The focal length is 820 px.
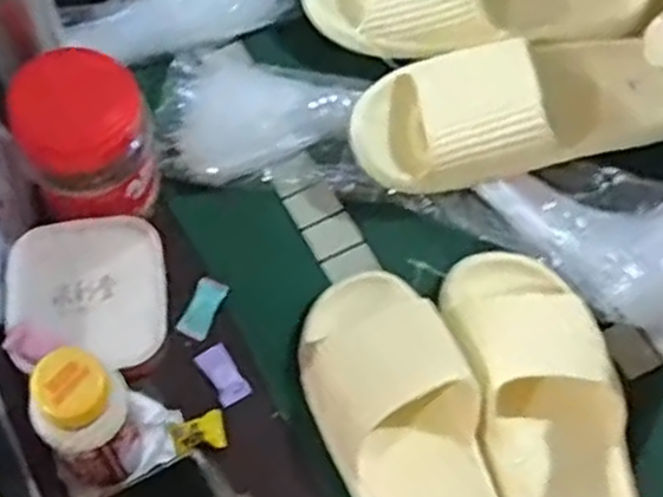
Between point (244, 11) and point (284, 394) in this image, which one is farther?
point (244, 11)

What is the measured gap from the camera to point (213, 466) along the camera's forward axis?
0.570 m

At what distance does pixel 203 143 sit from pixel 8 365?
235 millimetres

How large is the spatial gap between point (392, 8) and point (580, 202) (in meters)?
0.211

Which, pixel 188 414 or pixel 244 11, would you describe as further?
pixel 244 11

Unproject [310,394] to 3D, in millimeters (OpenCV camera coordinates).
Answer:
(-16, 105, 590)

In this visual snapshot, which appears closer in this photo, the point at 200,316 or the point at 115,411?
the point at 115,411

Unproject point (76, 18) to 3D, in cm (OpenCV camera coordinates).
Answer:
(-21.3, -19.3, 67.8)

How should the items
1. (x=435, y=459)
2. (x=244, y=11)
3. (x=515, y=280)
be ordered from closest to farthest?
(x=435, y=459) < (x=515, y=280) < (x=244, y=11)

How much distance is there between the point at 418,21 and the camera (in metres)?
0.685

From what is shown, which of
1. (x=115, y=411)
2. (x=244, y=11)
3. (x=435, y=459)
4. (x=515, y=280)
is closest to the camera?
(x=115, y=411)

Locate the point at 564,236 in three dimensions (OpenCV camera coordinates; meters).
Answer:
(0.170, -0.008, 0.652)

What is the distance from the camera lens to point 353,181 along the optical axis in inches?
25.94

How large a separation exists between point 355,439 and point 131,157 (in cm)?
25.3

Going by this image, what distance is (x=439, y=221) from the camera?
25.68 inches

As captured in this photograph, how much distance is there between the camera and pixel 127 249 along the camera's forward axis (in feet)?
1.857

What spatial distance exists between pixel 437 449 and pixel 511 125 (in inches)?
9.15

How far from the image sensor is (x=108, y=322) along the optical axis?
0.551m

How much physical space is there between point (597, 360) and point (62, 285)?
371 mm

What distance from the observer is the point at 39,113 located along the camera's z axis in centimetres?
52.9

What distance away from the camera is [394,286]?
2.051 feet

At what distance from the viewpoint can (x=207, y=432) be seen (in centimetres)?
57.9

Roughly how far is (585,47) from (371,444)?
0.351 m
